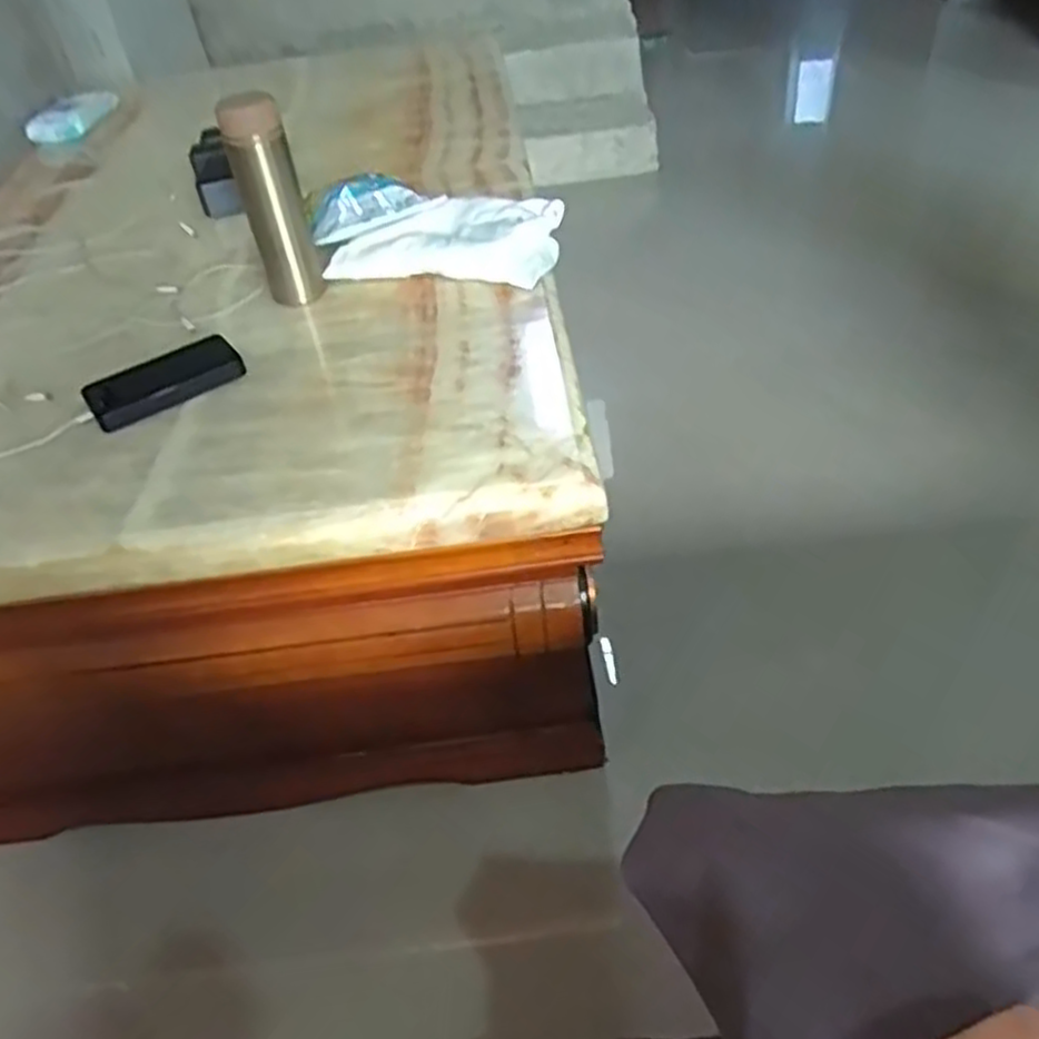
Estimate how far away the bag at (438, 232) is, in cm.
109.2
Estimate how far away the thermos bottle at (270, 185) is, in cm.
95.8
